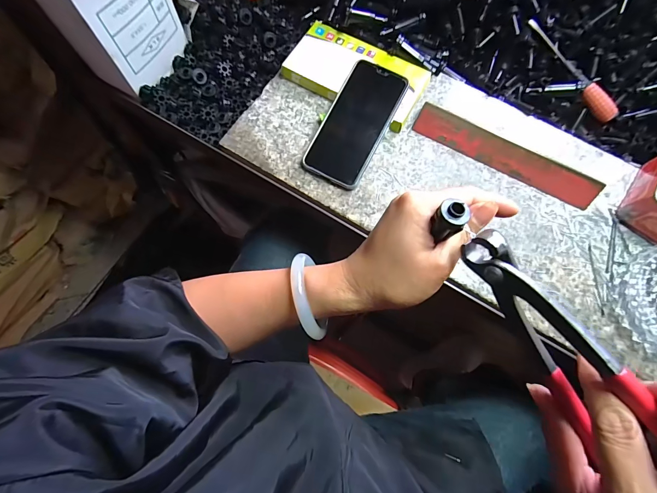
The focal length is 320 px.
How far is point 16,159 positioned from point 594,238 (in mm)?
1127

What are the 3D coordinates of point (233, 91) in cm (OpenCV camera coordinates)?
(-13.2, -21.6, 45.2)

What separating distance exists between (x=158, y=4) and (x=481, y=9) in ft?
1.38

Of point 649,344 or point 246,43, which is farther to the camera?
point 246,43

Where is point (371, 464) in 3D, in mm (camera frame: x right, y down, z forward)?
(48, 241, 358)

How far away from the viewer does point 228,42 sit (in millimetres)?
469

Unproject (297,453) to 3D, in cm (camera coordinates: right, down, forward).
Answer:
(-2.4, 15.5, 24.2)

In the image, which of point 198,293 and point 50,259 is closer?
point 198,293

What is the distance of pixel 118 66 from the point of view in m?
0.40

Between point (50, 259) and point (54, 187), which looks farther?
point (50, 259)

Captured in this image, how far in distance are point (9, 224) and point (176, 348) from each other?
108.4 centimetres

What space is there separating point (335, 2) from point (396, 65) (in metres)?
0.13

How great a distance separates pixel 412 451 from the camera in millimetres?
450

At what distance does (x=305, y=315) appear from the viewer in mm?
240

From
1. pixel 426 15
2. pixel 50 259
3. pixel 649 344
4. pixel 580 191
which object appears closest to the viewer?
pixel 649 344

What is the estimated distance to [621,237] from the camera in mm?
388

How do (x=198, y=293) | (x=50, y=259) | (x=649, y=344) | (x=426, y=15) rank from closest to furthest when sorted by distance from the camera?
(x=198, y=293), (x=649, y=344), (x=426, y=15), (x=50, y=259)

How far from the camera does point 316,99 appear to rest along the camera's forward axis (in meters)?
0.44

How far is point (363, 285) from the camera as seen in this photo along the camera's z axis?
0.737 ft

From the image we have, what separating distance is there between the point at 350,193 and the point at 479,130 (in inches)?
6.93

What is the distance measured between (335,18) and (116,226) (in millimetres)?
1105

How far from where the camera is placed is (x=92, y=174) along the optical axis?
41.36 inches

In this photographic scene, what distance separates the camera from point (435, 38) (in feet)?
1.55
